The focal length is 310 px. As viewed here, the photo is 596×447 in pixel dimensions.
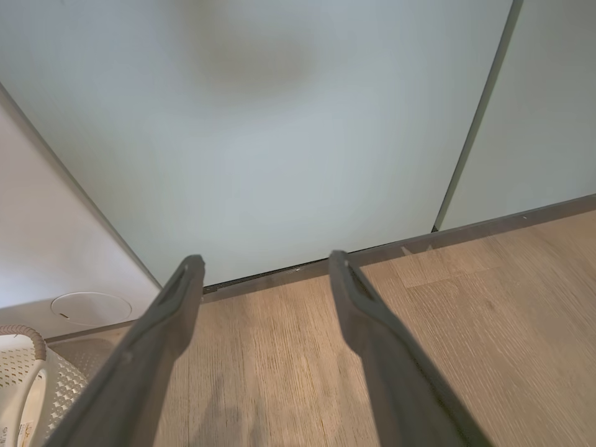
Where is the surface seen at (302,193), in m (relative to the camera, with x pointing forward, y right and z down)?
(0.364, 0.005, -0.036)

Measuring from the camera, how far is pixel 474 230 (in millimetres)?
589

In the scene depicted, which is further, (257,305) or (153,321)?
(257,305)

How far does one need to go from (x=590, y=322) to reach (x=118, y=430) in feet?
2.039

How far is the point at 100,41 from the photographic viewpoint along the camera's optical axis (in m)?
0.202

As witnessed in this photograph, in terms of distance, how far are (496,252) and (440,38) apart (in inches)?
16.53

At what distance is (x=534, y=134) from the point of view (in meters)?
0.380

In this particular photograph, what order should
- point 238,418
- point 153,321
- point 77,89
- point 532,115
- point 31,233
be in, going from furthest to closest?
point 238,418 → point 532,115 → point 31,233 → point 77,89 → point 153,321

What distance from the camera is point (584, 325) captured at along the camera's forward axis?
0.461 m

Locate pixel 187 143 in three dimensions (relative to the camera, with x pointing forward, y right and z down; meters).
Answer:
(0.278, -0.104, -0.075)

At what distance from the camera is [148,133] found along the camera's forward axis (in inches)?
10.28

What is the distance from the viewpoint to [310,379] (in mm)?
443

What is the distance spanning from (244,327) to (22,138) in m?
0.393

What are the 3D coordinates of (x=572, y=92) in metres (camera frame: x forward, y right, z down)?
(0.345, 0.297, -0.142)

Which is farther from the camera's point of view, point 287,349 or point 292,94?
point 287,349

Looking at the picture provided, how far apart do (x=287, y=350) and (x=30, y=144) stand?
0.415 m

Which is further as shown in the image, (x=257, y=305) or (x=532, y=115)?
(x=257, y=305)

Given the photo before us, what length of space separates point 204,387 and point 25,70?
1.446 feet

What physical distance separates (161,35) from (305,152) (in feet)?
0.545

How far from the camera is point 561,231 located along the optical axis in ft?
1.878

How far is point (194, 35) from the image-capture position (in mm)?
216

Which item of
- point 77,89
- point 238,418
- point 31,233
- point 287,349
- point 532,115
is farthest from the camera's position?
point 287,349

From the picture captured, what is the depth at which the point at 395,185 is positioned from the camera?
393 mm
